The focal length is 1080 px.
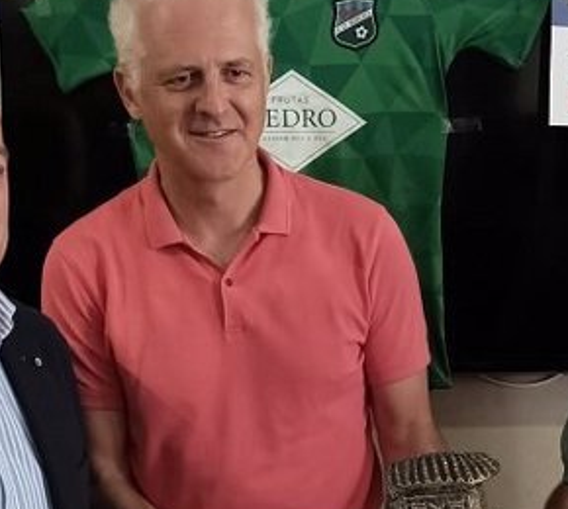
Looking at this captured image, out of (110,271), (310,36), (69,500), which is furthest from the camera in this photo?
(310,36)

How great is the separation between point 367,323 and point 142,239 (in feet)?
1.29

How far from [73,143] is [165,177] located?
1.20 feet

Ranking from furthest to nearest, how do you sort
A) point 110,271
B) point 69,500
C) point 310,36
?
1. point 310,36
2. point 110,271
3. point 69,500

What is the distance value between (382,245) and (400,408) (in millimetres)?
274

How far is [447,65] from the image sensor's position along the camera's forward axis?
2.11 metres

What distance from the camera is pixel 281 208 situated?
1758 mm

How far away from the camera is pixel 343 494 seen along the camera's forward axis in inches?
68.6

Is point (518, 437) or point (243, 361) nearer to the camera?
point (243, 361)

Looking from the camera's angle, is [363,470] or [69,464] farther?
[363,470]

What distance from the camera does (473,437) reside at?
7.27 ft

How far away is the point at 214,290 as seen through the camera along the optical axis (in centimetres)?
172

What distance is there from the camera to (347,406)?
1.75 meters

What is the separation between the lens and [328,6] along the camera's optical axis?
6.86 ft

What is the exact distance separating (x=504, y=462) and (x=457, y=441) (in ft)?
0.37

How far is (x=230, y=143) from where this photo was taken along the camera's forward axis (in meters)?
1.69

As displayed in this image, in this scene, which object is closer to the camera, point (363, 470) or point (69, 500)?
point (69, 500)

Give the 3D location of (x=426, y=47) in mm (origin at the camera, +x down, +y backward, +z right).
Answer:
(-391, -2103, 272)

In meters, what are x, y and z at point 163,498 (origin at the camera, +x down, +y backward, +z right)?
(0.39, -1.73, -0.19)

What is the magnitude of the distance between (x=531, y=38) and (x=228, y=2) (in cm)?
70

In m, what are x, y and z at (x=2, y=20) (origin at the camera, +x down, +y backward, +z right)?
(-0.43, -2.06, -0.52)

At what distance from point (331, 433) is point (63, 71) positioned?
0.86 m

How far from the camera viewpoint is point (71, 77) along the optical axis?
207 cm
